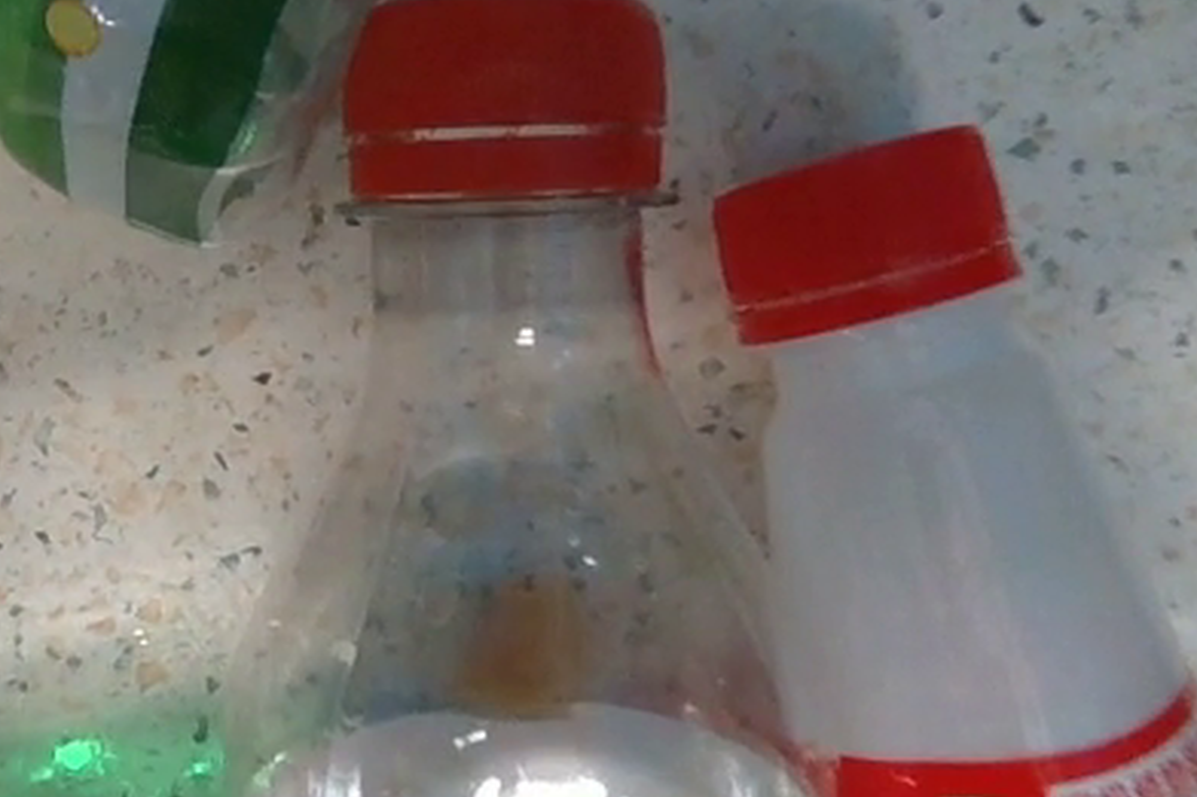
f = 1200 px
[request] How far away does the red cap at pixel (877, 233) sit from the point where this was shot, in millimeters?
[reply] 118 mm
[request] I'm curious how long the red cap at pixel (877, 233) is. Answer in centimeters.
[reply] 2.8 cm
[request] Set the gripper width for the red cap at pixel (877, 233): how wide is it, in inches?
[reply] 0.6 in
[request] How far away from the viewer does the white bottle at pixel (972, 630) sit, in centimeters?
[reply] 11.8 cm
